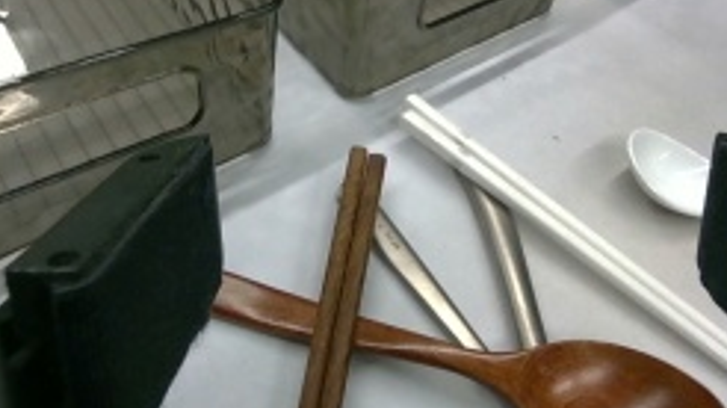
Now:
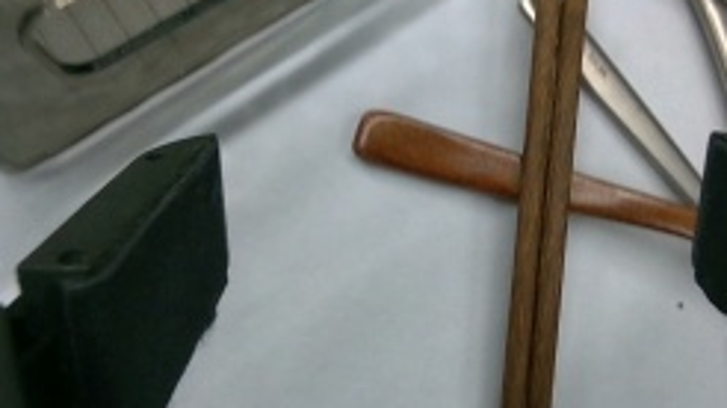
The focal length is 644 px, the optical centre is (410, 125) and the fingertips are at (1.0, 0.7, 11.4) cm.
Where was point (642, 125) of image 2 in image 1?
[427, 288]
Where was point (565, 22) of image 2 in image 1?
[361, 202]
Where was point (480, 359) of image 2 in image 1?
out of view
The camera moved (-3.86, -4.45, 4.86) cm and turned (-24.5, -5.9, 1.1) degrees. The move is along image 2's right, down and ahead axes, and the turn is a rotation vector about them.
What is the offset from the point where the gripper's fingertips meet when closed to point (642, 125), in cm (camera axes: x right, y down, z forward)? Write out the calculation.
Match in image 1: (427, 288)
Lens distortion: small
With the camera's turn undone = (427, 288) rotated by (24.5, 5.9, -1.1) degrees = (495, 7)
Shift in x = 495 - 642 = -147 px
Pixels from centre = 495 - 410 = 85 px
Depth = (focal length * move right - pixels from centre * move ahead) / shift = (644 * (-3.86) - 85 * 4.86) / (-147) = (-2485.84 - 413.1) / (-147) = -2898.94 / (-147) = 19.7 cm
Right of the camera = (x - centre x) * depth / focal length = (642 - 410) * 19.7 / 644 = 7.1 cm
Down from the camera = (y - centre y) * depth / focal length = (125 - 125) * 19.7 / 644 = 0.0 cm
Offset = (right, down, depth) - fingertips = (7.1, 0.0, 19.7) - (1.0, 0.7, 11.4) = (6.1, -0.7, 8.3) cm
Between the fingers? no
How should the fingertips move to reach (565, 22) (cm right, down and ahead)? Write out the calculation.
Match in image 1: (361, 202)
Lens distortion: small
With the camera's turn undone = (361, 202) rotated by (24.5, 5.9, -1.1) degrees = (427, -80)
Shift in x = 427 - 565 = -138 px
Pixels from centre = 427 - 410 = 17 px
Depth = (focal length * move right - pixels from centre * move ahead) / shift = (644 * (-3.86) - 17 * 4.86) / (-138) = (-2485.84 - 82.62) / (-138) = -2568.46 / (-138) = 18.6 cm
Right of the camera = (x - centre x) * depth / focal length = (565 - 410) * 18.6 / 644 = 4.5 cm
Down from the camera = (y - centre y) * depth / focal length = (22 - 125) * 18.6 / 644 = -3.0 cm
Offset = (right, down, depth) - fingertips = (4.5, -3.0, 18.6) - (1.0, 0.7, 11.4) = (3.5, -3.7, 7.2) cm
Between the fingers? no
